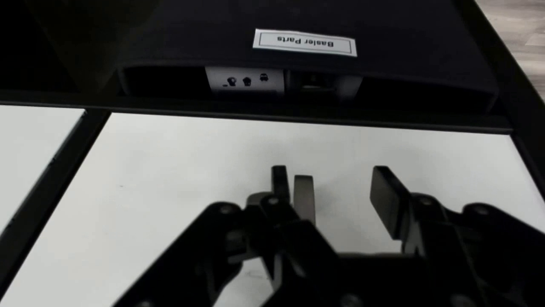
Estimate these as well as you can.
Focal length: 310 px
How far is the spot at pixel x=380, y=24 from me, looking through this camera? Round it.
30 cm
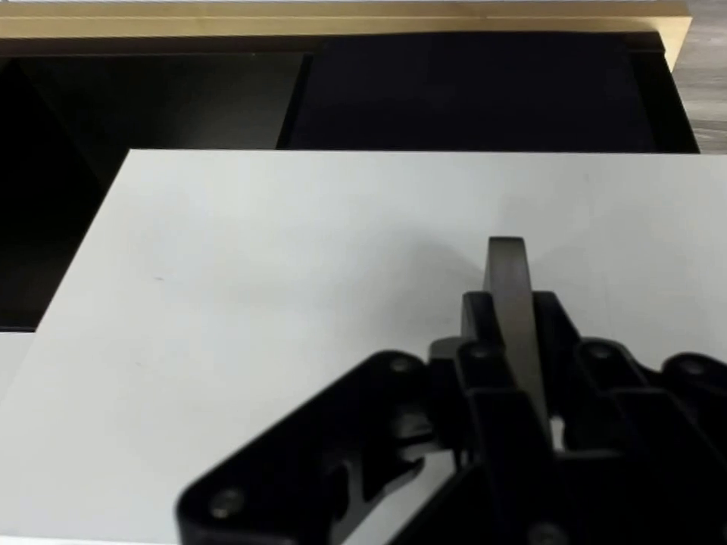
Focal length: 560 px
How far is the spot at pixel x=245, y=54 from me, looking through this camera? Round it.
64 cm
